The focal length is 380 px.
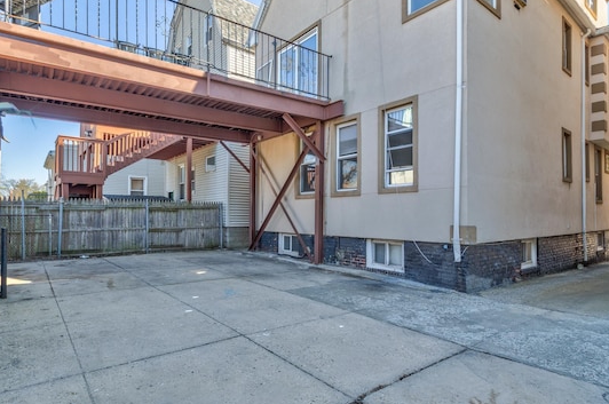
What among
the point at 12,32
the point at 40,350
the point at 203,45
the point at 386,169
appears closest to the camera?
the point at 40,350

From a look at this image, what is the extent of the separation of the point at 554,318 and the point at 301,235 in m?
6.29

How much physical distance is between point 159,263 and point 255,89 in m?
5.02

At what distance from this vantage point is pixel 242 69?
1430 centimetres

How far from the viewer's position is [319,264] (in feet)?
30.8

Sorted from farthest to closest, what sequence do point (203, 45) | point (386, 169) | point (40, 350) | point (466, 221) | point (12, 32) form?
1. point (203, 45)
2. point (386, 169)
3. point (466, 221)
4. point (12, 32)
5. point (40, 350)

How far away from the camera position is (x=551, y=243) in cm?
950

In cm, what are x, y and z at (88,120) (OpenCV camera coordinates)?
(-488, -183, 842)

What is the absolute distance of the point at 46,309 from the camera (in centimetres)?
508

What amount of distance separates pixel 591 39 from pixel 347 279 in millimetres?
10969

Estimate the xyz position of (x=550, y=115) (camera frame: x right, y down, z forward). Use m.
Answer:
(5.96, -2.11, 9.47)

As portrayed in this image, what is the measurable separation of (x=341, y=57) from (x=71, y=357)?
8.42m

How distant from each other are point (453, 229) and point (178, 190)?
1400 centimetres

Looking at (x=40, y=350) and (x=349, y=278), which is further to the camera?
(x=349, y=278)

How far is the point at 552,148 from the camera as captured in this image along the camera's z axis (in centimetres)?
949

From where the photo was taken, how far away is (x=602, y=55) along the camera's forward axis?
11697 millimetres

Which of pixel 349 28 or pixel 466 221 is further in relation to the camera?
pixel 349 28

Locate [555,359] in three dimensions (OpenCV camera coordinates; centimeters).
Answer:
(242, 153, 367)

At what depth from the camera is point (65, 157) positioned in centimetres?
1449

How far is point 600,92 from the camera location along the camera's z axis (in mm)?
11448

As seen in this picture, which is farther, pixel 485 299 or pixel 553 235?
pixel 553 235

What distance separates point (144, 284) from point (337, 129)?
226 inches

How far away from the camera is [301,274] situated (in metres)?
8.28
